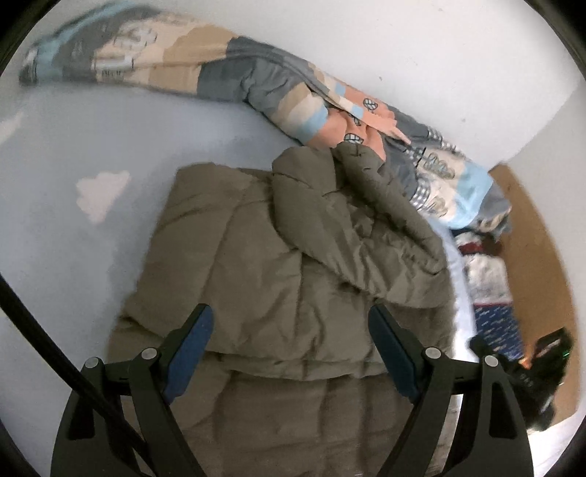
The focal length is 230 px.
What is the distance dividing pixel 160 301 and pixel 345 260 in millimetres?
154

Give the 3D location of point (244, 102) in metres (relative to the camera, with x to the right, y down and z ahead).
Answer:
(-0.110, -0.335, 0.446)

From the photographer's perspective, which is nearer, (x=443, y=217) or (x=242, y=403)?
(x=242, y=403)

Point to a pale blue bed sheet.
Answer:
(73, 239)

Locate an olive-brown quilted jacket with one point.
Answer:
[293, 257]

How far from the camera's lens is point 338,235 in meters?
0.195

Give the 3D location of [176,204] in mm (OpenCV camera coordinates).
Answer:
(-103, -36, 181)

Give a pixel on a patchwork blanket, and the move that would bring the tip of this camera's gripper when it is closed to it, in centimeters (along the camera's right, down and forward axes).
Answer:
(256, 84), offset (-7.0, -35.8, 23.9)

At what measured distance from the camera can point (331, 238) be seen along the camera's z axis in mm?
193

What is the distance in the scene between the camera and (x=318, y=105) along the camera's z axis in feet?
1.292

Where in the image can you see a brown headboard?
(542, 257)

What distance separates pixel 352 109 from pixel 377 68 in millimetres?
466

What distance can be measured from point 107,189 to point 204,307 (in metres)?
0.236

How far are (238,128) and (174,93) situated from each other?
18.2cm

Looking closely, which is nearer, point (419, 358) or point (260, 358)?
point (419, 358)

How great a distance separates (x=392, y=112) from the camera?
53.3 centimetres

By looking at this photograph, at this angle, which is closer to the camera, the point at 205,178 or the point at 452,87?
the point at 205,178

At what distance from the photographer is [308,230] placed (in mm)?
193

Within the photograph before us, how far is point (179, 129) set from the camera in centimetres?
31.1

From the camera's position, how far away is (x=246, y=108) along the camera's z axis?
1.438 ft

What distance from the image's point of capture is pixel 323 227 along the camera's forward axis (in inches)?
7.64

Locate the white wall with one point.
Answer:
[403, 55]
